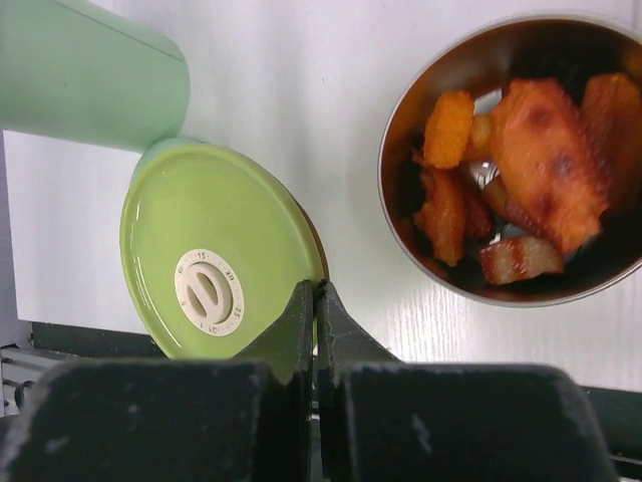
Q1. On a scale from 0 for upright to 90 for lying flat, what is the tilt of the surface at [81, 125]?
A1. 0°

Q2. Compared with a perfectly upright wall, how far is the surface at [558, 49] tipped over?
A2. 21°

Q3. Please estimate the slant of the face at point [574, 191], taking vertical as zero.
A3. 80°

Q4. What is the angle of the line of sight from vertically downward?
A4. 29°

